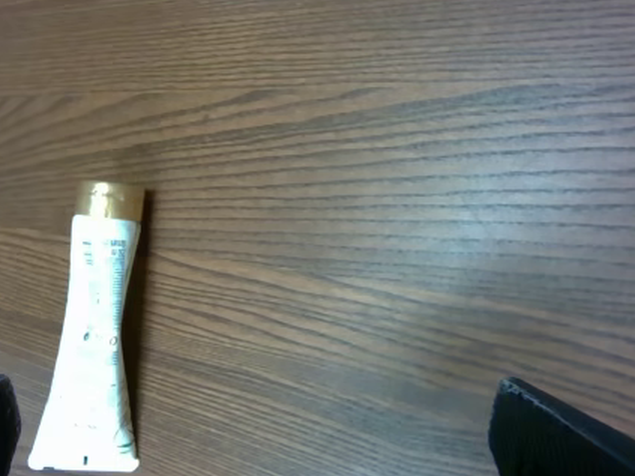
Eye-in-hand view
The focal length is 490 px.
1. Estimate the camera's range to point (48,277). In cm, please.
38.7
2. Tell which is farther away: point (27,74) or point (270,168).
point (27,74)
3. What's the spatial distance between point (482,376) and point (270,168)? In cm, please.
17.8
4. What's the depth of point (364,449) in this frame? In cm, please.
30.1
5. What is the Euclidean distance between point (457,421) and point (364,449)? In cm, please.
5.7
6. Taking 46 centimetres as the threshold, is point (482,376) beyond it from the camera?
no
